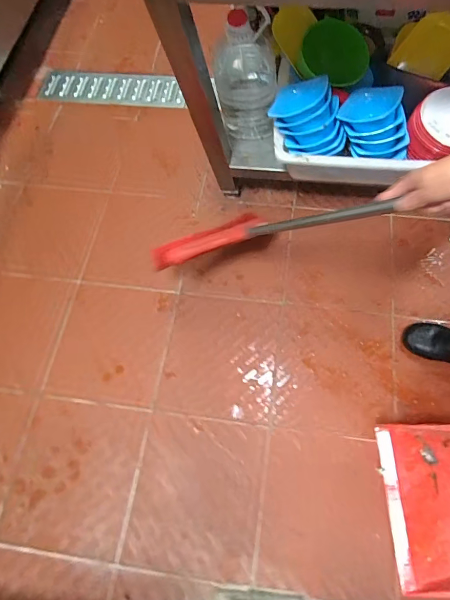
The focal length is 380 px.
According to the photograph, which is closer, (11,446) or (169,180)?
(11,446)

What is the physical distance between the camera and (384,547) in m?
0.877

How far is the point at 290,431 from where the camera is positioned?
96.5 cm

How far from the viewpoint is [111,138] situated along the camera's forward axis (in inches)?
46.53

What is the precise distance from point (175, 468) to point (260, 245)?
1.841 ft

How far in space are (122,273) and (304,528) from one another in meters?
0.730

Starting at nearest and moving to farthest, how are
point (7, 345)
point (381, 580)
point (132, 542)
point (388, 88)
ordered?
point (388, 88), point (381, 580), point (132, 542), point (7, 345)

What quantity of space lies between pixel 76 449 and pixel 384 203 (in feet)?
2.845

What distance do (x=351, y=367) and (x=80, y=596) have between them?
0.701 meters

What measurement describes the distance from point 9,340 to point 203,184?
2.093 feet

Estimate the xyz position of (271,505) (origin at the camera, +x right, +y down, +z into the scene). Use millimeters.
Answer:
(115, 413, 935)

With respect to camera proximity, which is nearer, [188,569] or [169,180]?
[188,569]

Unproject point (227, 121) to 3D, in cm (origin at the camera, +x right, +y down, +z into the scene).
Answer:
(0.9, -45.7, 88.4)

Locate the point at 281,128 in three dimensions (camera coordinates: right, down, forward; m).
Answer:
(0.122, -0.370, 0.737)

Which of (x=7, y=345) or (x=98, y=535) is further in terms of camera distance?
(x=7, y=345)

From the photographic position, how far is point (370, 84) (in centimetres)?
72.1

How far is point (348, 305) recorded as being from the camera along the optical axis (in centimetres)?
99.2

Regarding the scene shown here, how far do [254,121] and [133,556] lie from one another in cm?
97.2

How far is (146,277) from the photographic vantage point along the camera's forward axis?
1089 millimetres

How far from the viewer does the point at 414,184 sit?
17.64 inches

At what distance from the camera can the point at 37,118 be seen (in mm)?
1173

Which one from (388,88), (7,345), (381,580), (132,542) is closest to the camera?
(388,88)

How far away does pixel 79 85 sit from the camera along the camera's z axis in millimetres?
1189
